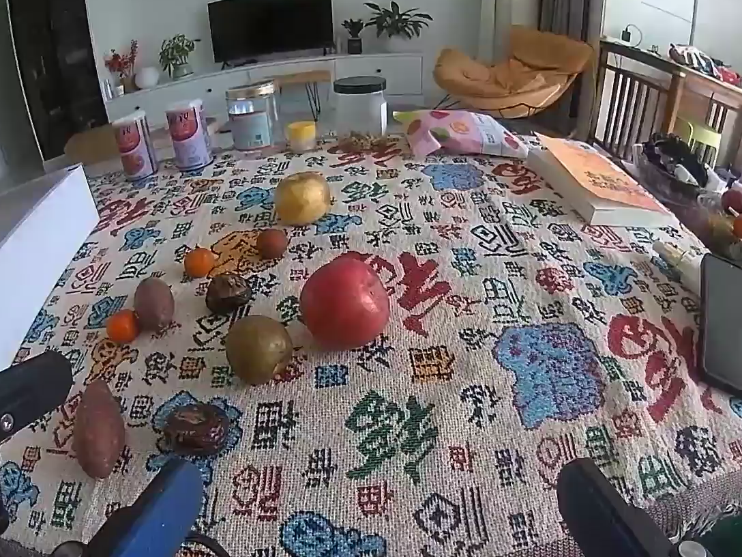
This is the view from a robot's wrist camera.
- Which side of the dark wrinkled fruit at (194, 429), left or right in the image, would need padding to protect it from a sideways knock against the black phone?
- Right
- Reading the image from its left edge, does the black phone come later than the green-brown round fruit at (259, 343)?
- Yes
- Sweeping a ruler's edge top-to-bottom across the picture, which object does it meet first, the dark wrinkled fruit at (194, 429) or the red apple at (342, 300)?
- The red apple
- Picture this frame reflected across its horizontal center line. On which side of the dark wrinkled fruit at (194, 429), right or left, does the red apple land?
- Right
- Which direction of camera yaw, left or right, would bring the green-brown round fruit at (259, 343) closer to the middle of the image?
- Left
